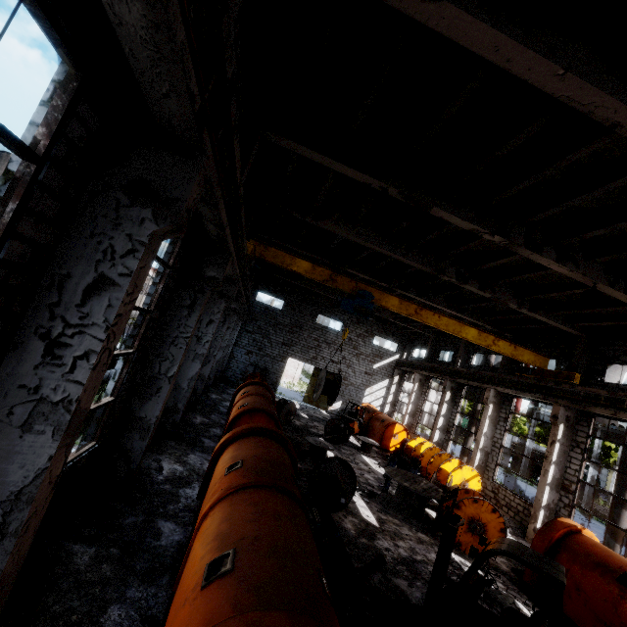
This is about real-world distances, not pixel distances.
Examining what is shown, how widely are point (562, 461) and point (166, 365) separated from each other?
703 inches

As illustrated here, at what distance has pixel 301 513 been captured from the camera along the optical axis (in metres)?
5.49

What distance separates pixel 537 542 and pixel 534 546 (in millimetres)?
169

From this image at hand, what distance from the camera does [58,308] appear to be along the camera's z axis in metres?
3.34

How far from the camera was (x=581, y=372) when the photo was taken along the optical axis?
15.3m

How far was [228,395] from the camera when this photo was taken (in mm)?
23125

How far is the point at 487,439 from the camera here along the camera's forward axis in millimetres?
19078

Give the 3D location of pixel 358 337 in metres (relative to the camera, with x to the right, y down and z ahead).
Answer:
(4.59, 2.47, 32.28)

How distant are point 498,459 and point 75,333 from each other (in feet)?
71.4

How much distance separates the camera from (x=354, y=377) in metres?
31.9

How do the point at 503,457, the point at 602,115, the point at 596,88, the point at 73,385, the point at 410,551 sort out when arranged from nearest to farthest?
the point at 73,385
the point at 596,88
the point at 602,115
the point at 410,551
the point at 503,457

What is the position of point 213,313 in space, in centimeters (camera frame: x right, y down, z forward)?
(-393, -2, 1228)

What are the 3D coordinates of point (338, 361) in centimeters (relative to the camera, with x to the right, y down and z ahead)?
(253, 491, 3173)

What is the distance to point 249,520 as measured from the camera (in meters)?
4.65

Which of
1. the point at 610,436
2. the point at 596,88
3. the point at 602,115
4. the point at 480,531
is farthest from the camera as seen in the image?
the point at 610,436

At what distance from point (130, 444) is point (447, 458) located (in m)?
15.4

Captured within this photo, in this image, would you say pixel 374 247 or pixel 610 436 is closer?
pixel 374 247

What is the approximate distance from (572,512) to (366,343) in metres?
20.3

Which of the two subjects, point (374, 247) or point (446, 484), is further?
point (446, 484)

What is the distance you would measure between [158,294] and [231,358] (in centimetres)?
2357

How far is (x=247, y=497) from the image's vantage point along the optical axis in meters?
5.34

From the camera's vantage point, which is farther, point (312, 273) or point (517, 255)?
point (312, 273)

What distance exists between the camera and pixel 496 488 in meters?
17.8
